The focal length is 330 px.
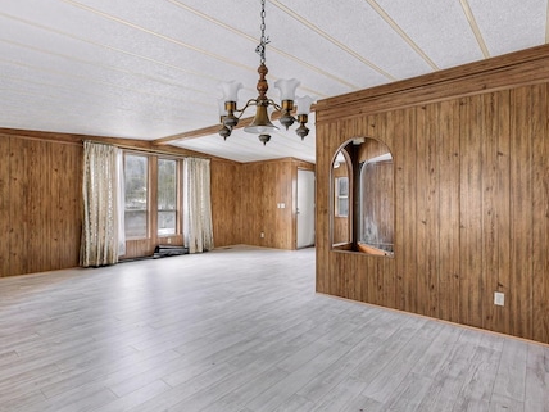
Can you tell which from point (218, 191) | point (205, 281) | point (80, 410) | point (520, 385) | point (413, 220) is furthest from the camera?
point (218, 191)

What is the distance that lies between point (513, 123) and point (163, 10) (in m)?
2.97

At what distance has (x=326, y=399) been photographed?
81.5 inches

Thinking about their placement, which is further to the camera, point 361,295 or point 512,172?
point 361,295

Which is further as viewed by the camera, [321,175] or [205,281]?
[205,281]

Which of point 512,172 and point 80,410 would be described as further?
point 512,172

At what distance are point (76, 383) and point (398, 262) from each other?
3094 mm

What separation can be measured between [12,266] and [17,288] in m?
0.94

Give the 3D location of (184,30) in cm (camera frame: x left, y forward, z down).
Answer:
(63, 225, -121)

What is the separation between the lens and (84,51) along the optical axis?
2.52 meters

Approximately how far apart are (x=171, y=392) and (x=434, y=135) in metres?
3.21

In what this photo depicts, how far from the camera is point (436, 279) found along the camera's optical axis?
3.41 metres

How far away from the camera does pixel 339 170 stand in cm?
737

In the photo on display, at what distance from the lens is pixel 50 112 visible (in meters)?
4.22

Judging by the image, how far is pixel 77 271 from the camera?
5.54 m

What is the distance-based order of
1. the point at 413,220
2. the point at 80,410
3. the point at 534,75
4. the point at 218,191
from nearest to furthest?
1. the point at 80,410
2. the point at 534,75
3. the point at 413,220
4. the point at 218,191

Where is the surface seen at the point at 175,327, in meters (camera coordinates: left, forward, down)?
(0.96, 3.15, 1.17)

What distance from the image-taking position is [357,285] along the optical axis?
3.96 meters

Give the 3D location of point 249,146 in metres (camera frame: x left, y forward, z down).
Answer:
(0.55, 6.98, -1.24)

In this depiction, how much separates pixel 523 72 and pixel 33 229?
22.1ft

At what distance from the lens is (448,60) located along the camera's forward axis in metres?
2.97

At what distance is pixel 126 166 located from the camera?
6.59m

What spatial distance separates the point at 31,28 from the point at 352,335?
3438 mm
